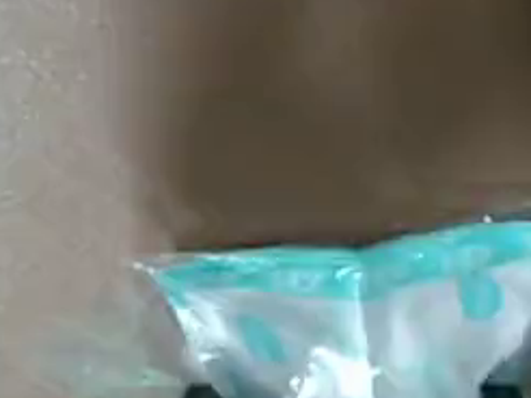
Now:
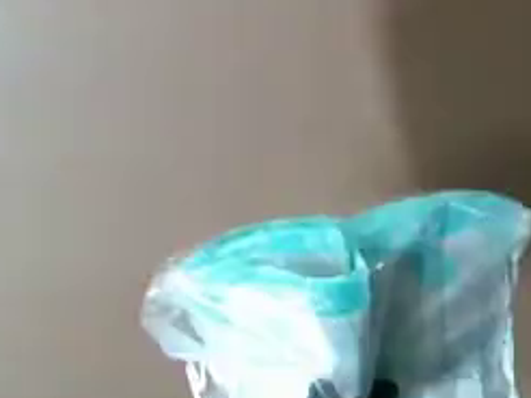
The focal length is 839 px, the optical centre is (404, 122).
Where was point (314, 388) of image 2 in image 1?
moved
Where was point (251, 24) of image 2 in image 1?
out of view
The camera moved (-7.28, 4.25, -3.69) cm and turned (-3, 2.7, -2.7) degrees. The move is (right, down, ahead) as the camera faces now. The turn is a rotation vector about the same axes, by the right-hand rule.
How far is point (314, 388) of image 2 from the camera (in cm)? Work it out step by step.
Same point in image 1: it moved, so can't triangulate
Depth by eye ≈ 14.3 cm
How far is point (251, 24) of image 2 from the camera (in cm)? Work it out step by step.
Same point in image 1: out of view, so can't triangulate
Depth by eye ≈ 17.3 cm
